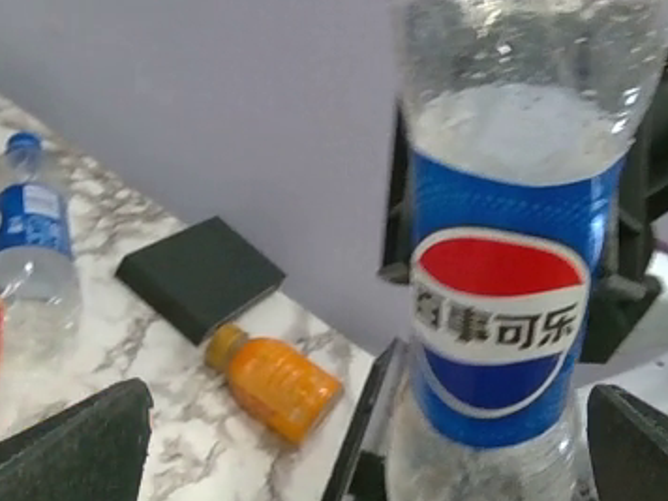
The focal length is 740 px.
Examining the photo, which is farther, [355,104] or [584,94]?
[355,104]

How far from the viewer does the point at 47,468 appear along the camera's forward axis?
10.8cm

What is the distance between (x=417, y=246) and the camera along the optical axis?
17.8 centimetres

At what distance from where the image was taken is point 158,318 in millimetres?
667

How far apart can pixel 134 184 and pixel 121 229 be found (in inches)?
4.22

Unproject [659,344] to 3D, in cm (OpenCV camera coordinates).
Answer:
(19.3, 5.5, 41.6)

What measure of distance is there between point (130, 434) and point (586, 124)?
0.365 ft

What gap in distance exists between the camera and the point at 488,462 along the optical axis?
198mm

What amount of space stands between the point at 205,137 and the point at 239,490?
15.10 inches

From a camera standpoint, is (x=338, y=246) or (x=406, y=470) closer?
(x=406, y=470)

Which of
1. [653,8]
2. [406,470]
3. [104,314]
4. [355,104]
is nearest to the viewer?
[653,8]

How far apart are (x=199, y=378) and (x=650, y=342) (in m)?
0.377

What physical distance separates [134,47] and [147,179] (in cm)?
13.6

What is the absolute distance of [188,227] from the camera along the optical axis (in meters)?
0.756

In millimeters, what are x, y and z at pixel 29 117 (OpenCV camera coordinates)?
(-312, -135, 797)

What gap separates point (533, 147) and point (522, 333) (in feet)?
0.144

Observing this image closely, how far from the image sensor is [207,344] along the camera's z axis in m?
0.668

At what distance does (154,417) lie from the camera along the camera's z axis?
57.5cm

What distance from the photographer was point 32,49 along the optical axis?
31.71 inches

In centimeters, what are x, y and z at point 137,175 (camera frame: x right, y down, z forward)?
(-21.0, -8.0, 82.7)

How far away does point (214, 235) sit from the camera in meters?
0.771

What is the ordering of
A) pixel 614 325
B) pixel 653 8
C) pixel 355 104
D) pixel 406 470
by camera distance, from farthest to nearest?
pixel 355 104, pixel 614 325, pixel 406 470, pixel 653 8

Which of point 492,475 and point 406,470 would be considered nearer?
point 492,475
